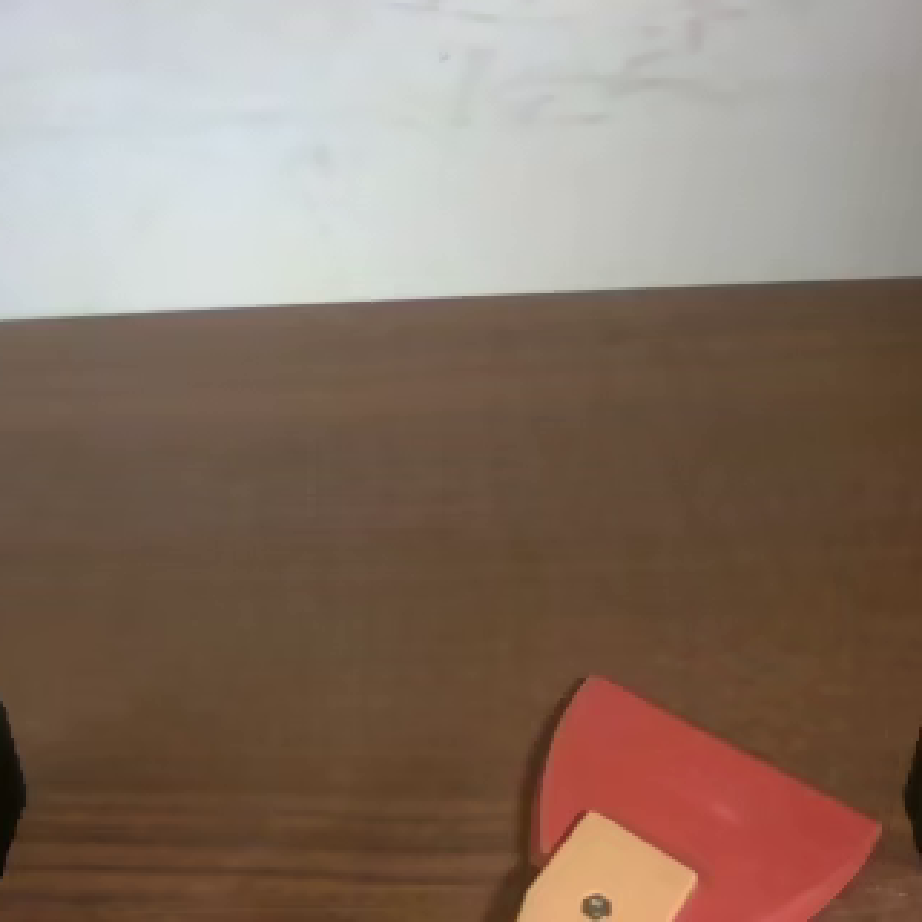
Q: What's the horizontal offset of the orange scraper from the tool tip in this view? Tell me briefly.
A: Close to 2.5 inches right.
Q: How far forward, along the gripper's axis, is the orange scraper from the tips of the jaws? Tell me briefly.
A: 4.5 inches forward.
